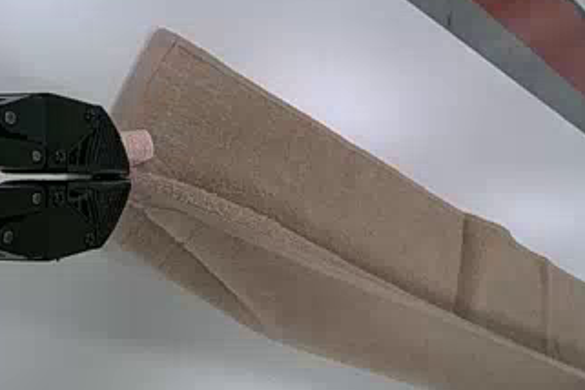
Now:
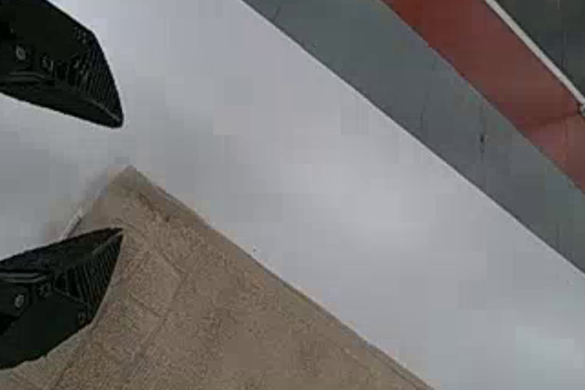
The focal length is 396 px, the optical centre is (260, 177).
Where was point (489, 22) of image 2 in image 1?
out of view
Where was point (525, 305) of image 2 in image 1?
[474, 107]
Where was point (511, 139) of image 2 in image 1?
[477, 19]
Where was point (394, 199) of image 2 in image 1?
[364, 25]
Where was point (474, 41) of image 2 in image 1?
out of view
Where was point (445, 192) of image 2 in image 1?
[405, 21]
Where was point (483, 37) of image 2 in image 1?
out of view
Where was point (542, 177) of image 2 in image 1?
[508, 54]
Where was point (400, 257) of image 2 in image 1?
[372, 68]
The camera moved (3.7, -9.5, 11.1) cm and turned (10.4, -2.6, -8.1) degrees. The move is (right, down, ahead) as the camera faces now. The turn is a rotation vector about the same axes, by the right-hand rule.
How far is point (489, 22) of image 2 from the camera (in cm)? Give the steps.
Match in image 1: out of view, so can't triangulate
Depth ≈ 254.8 cm
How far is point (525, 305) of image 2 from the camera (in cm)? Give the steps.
Match in image 1: (474, 107)
Lens distortion: small
Without the rotation = (474, 107) rotated by (-10.4, 2.6, 8.1) degrees = (499, 211)
Disparity in y = 211 − 305 = -94 px
Pixels from centre = 211 − 177 = 34 px
Depth = (focal length × move down − pixels from centre × move ahead) / disparity = (396 × (-9.5) − 34 × 11.1) / (-94) = (-3762 − 377.4) / (-94) = -4139.4 / (-94) = 44.0 cm
